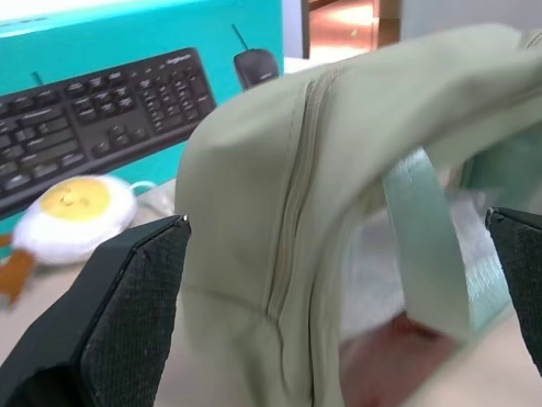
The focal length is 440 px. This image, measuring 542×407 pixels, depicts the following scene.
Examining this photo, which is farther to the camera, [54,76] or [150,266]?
[54,76]

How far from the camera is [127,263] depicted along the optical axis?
0.252ft

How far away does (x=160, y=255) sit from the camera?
3.56 inches

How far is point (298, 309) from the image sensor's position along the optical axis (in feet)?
0.445

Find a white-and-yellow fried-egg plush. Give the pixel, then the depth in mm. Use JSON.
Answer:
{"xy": [70, 213], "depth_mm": 314}

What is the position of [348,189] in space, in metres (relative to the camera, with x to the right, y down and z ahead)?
(0.021, -0.004, 0.117)

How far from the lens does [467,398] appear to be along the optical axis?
0.213 meters

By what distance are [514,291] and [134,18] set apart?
35.1cm

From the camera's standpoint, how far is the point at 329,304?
0.433 ft

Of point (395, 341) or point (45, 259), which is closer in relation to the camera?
point (395, 341)

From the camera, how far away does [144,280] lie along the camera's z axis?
0.081 m

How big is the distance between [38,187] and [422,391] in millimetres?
304

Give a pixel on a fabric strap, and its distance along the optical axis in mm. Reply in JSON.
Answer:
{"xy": [427, 241], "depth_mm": 119}

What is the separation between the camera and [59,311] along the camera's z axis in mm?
68

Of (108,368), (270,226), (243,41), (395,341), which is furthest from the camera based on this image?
(243,41)

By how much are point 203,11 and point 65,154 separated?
174 mm

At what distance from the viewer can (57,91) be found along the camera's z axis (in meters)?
0.329

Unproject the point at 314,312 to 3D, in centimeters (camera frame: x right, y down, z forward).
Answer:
(1.3, 3.3, 13.3)

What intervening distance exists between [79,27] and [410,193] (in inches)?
11.99
